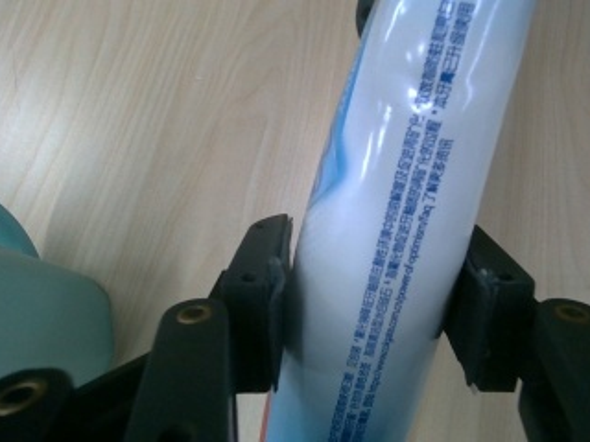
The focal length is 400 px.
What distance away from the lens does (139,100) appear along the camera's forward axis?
0.239 m

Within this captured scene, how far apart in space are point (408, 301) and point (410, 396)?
0.024m

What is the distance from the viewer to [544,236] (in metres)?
0.169

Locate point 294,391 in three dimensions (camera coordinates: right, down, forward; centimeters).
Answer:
(0.0, 3.5, 8.3)

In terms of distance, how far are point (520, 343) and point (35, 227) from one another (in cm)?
24.5

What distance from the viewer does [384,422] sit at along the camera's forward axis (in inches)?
3.17

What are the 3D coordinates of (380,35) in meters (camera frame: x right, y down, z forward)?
(0.015, -0.033, 0.070)

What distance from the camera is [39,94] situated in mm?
259

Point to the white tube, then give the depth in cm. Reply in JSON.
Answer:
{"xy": [391, 212], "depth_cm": 7.1}

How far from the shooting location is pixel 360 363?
77 millimetres

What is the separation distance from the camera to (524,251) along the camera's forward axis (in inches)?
6.67

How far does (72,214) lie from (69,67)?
101 millimetres

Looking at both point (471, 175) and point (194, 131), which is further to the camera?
point (194, 131)

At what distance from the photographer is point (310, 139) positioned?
0.208 m

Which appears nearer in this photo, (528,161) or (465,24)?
(465,24)

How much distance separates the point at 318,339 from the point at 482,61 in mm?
59

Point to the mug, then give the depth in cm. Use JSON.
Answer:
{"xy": [6, 302], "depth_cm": 14.5}

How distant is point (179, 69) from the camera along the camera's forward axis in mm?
239

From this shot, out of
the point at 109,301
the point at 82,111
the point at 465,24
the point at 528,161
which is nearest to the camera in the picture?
the point at 465,24
